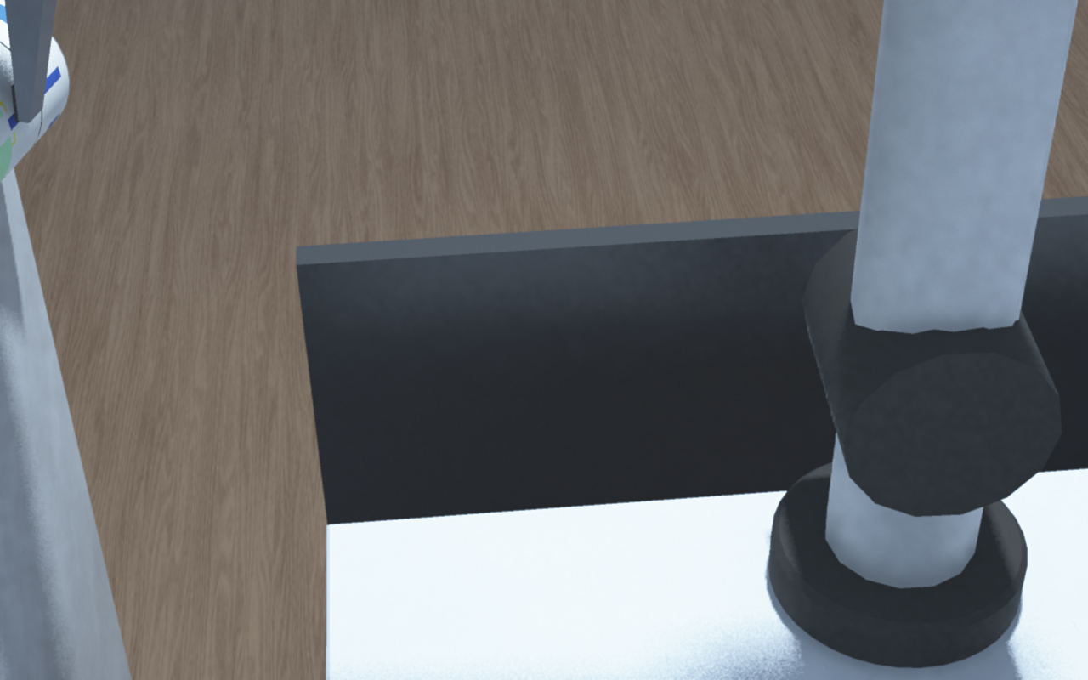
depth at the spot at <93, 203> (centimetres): 268
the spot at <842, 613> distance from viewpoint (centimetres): 97
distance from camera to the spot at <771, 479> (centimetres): 126
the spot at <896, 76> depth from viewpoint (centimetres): 81
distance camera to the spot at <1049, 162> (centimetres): 273
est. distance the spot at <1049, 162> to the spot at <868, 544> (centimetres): 190
